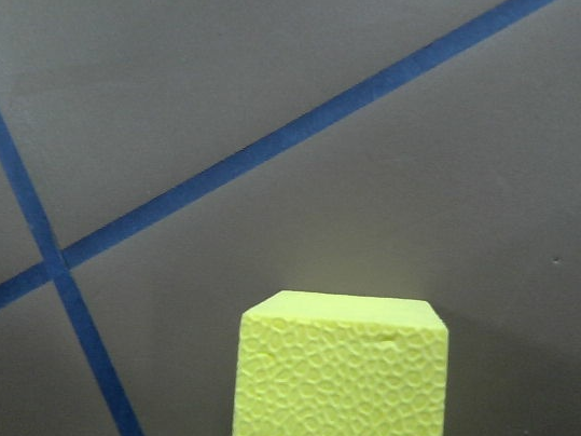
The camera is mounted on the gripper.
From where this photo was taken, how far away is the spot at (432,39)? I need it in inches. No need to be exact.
About 8 in from the camera.

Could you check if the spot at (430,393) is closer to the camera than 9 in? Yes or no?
yes

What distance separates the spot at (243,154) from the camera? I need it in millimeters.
217 mm from the camera.

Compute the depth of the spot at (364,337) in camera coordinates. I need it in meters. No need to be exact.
0.14 m or so.

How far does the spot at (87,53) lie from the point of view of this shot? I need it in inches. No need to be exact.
I'd say 9 in.

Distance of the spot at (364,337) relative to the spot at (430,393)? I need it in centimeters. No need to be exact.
It comes to 2 cm.

